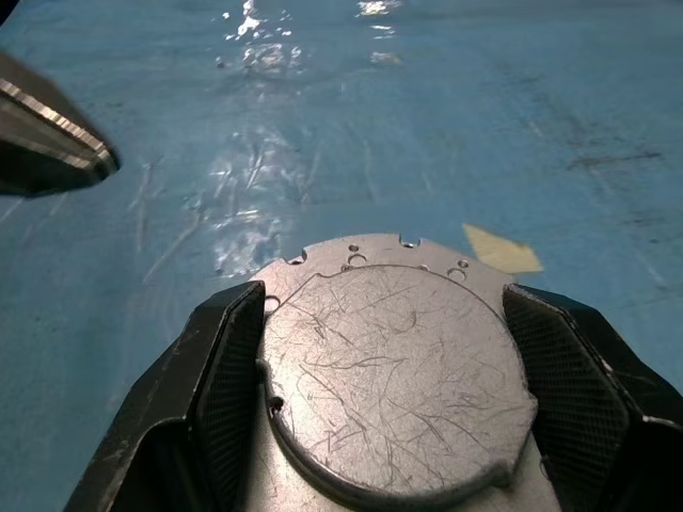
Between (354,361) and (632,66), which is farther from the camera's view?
(632,66)

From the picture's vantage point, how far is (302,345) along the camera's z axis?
9.1cm

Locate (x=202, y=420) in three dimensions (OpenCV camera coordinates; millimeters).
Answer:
(-20, 24, 62)

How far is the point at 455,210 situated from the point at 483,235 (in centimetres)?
1.8

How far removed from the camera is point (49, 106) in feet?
0.252

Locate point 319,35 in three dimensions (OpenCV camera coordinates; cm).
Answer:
(-1.4, -16.8, 31.3)

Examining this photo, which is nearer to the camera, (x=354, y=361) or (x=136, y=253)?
(x=354, y=361)

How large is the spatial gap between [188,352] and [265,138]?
6.93 inches

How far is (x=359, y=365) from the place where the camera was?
0.283ft

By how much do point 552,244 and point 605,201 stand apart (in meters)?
0.046

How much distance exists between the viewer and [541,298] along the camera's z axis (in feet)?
0.285

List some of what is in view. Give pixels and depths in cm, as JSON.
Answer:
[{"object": "lid", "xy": [395, 363], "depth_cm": 8.6}, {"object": "wider silver plate", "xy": [374, 248], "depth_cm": 11.5}]

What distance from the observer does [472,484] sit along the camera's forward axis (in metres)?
0.070

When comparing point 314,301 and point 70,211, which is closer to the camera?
point 314,301

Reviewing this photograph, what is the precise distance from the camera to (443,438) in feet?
0.244

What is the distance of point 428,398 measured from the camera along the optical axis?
8.0cm

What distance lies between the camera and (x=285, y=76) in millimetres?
271
